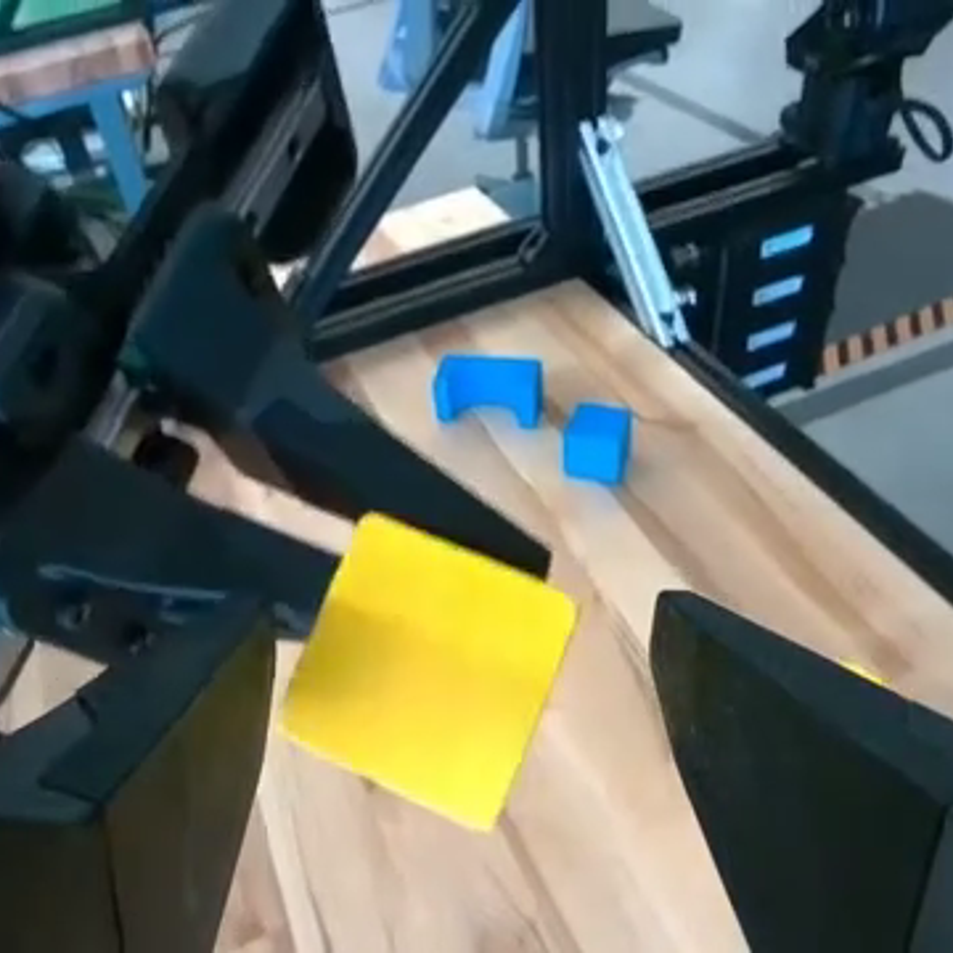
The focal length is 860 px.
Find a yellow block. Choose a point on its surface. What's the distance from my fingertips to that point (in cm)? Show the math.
Where the fingertips would meet: pixel (480, 634), depth ≈ 11.0 cm
Yellow block: pixel (427, 665), depth ≈ 10.3 cm
Forward = object depth - fingertip depth = 10.3 - 11.0 = -0.7 cm
Right of the fingertips ≈ -0.7 cm
Down from the fingertips ≈ 0.3 cm
Straight-line distance = √(forward² + right² + down²) = √((-0.7)² + (-0.7)² + 0.3²) = 1.0 cm
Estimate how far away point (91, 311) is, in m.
0.14
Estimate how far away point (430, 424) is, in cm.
52.7
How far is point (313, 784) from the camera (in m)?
0.36
